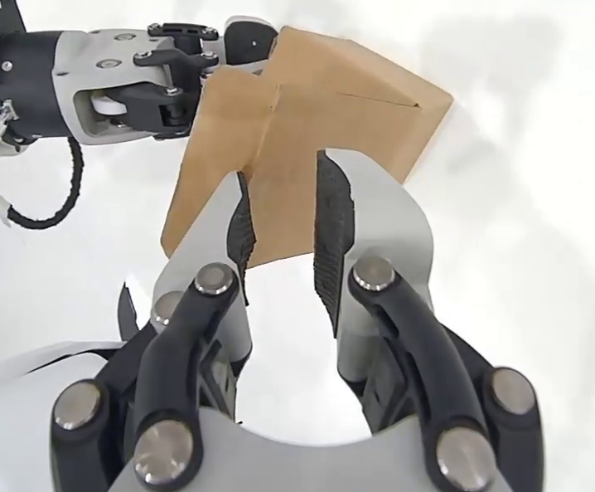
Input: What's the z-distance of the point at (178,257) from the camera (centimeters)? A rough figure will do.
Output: Approx. 10 cm
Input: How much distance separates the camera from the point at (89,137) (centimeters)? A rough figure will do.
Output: Approx. 20 cm
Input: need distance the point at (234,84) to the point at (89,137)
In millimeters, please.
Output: Approx. 109 mm
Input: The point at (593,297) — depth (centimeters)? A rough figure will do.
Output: Approx. 22 cm
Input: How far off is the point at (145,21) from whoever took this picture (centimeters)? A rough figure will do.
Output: Approx. 33 cm
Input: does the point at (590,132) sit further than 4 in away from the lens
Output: Yes
